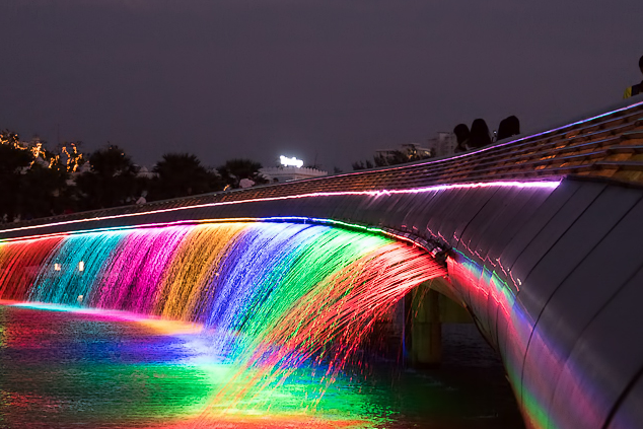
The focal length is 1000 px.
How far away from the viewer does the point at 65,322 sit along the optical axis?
2281cm

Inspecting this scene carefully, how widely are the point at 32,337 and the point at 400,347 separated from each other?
680 centimetres

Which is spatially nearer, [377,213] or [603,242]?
[603,242]

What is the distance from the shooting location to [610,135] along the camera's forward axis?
5.53m

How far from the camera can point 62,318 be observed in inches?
942

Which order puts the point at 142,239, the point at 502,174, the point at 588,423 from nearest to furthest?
the point at 588,423, the point at 502,174, the point at 142,239

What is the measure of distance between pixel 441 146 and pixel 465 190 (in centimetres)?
4841

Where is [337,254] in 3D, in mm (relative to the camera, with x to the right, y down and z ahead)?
(238, 600, 15197)

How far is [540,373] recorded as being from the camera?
3.70m

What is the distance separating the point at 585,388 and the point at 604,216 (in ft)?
4.24

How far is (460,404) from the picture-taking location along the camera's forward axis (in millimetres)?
12088

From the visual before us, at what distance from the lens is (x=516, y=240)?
18.8 feet

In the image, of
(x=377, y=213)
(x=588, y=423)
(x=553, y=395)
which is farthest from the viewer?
(x=377, y=213)

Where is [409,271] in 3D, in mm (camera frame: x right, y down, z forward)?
(978, 633, 11177)

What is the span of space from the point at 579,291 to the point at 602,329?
577 millimetres

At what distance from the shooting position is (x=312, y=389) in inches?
468

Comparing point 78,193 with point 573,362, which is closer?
point 573,362

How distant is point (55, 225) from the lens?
123ft

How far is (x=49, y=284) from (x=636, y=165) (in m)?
31.4

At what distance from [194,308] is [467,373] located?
31.9 feet

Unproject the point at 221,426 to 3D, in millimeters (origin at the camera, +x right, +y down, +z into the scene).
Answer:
(-944, 2004, 9493)

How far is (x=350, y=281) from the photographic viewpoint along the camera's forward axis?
12.4m
